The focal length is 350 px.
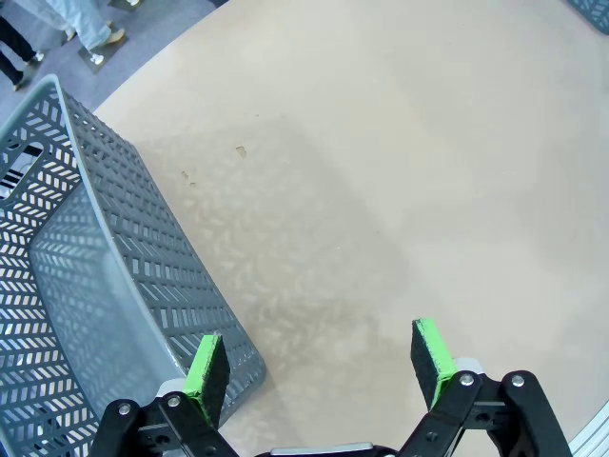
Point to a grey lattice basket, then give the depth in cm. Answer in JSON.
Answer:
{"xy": [144, 258], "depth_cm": 19.7}

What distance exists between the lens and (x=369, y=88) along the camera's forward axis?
292 mm

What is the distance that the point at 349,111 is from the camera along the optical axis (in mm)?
291

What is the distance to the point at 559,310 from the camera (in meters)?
0.227

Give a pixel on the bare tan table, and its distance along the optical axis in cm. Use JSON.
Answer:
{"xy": [400, 143], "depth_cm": 27.8}

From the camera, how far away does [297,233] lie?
28.0cm

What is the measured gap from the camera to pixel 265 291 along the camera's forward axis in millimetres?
277

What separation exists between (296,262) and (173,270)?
98 mm

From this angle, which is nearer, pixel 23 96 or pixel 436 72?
pixel 436 72

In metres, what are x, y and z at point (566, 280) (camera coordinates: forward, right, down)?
(0.230, 0.224, 0.044)

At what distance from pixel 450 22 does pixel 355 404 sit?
37.3 centimetres

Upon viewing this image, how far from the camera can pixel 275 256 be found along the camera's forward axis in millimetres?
280

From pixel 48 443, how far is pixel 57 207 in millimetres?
258

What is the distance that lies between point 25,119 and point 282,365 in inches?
12.24

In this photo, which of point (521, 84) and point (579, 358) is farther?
point (521, 84)

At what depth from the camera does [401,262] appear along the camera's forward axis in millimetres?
261

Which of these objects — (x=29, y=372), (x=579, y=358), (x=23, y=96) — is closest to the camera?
(x=579, y=358)

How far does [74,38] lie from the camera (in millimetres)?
1726

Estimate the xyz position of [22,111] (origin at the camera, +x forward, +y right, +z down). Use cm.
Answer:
(21.5, -24.4, -10.2)
